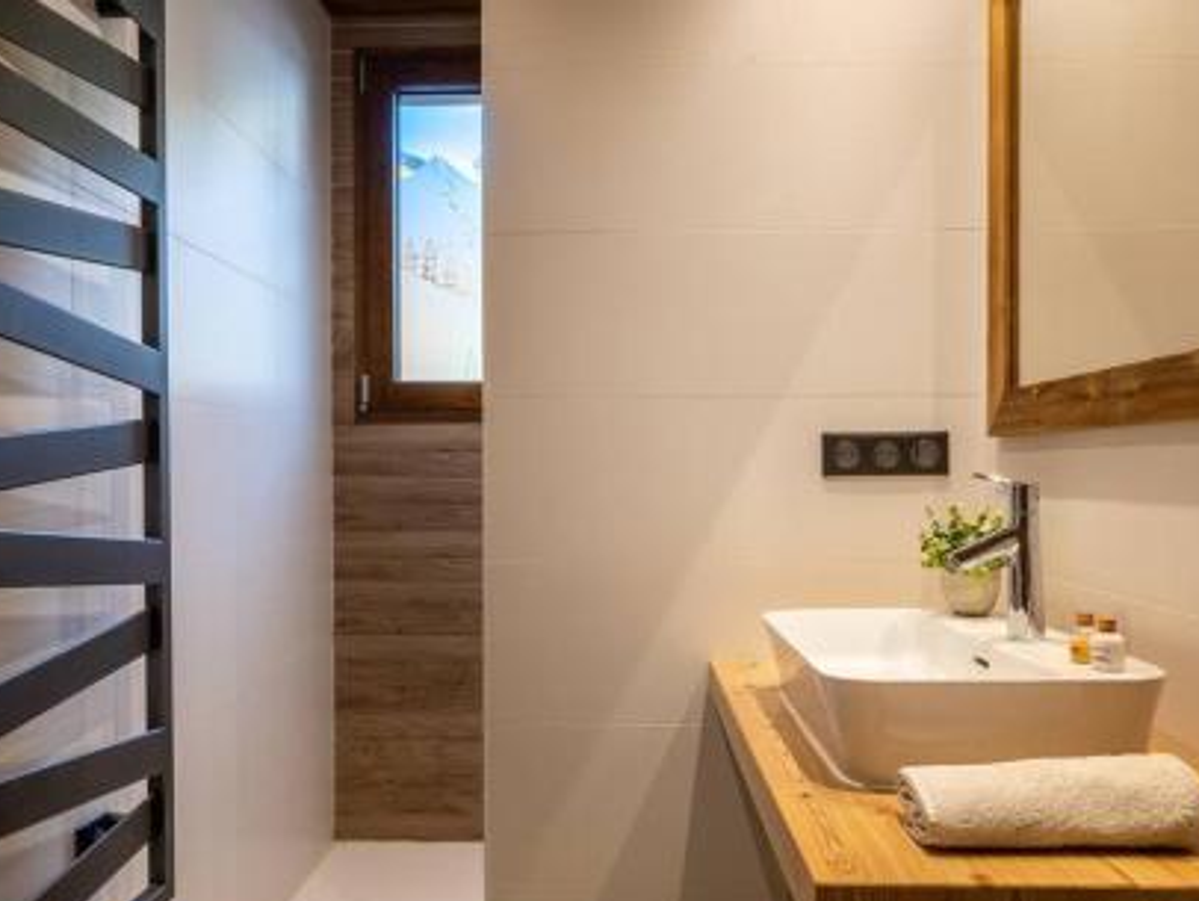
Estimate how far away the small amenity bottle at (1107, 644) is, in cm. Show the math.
Endpoints: (1106, 615), (1108, 672)
Actual span ≈ 6.4 cm
Apparent span = √((1108 - 1106)² + (672 - 615)²) = 57 px
Focal length ≈ 1030 px
Distance from the camera = focal length × actual span / apparent span = 1030 × 6.4 / 57 = 115.6 cm
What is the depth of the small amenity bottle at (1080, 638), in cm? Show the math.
Endpoints: (1084, 611), (1078, 664)
Actual span ≈ 6.3 cm
Apparent span = √((1084 - 1078)² + (664 - 611)²) = 53 px
Distance from the camera = focal length × actual span / apparent span = 1030 × 6.3 / 53 = 122.4 cm
